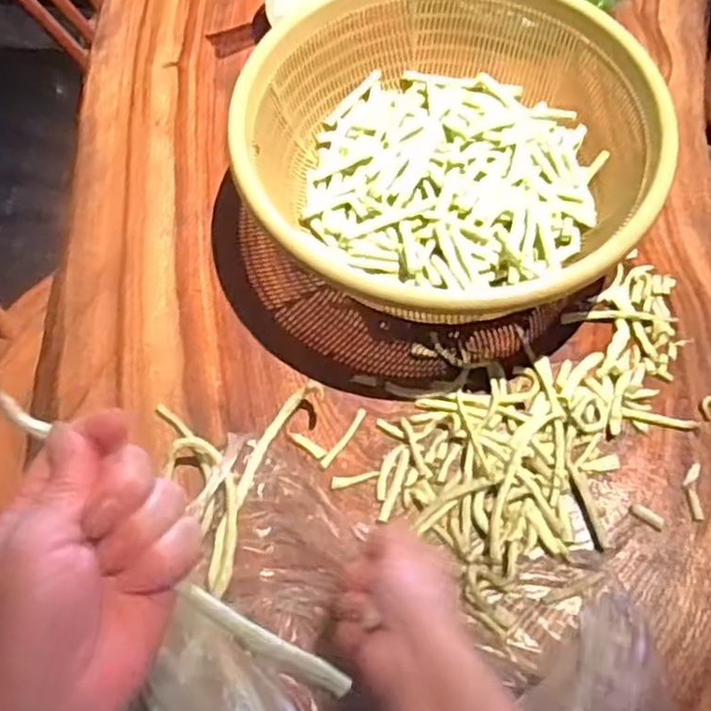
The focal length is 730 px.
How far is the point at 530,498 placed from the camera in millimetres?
518

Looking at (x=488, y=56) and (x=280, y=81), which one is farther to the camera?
(x=488, y=56)

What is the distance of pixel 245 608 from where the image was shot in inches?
19.40

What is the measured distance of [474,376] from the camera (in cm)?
56.4

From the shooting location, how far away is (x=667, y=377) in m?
0.561

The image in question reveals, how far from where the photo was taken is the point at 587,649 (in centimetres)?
47.1

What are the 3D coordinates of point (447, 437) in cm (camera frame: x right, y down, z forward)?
(6.8, 6.1, 54.1)

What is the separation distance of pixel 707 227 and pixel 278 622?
0.482 meters

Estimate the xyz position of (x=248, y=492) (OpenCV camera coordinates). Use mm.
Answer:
(-78, 99, 532)

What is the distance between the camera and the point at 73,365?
58.3 cm

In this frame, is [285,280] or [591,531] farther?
[285,280]

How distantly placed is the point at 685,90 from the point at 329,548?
1.798 ft

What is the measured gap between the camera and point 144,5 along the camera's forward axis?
76.4 cm

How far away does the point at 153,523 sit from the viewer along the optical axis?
0.286m

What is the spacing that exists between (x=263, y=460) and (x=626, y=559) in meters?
0.265

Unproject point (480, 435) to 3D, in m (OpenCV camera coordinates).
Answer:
(0.091, 0.058, 0.531)

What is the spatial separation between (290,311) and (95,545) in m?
0.340

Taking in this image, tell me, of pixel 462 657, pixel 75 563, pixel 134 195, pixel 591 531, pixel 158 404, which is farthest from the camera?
pixel 134 195

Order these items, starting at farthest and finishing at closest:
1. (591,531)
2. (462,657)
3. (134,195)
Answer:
(134,195) > (591,531) > (462,657)

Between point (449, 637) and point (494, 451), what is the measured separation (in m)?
0.188

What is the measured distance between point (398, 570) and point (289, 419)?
18.8cm

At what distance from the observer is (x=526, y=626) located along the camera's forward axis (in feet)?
1.598

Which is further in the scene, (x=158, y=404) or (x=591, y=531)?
(x=158, y=404)
